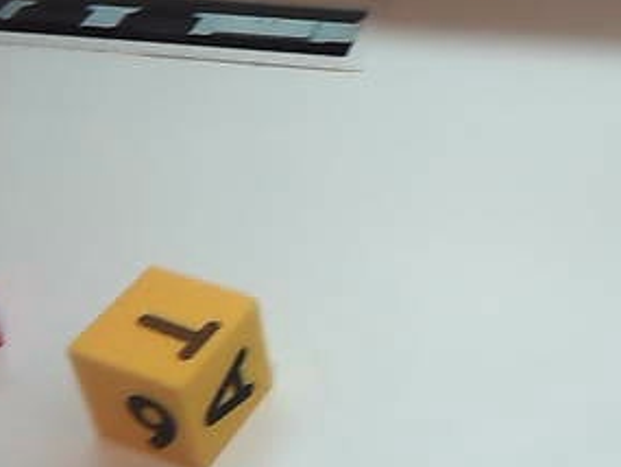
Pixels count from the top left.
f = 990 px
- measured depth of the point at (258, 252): 49.2 cm
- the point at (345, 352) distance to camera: 43.4 cm
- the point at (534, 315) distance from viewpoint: 43.7 cm
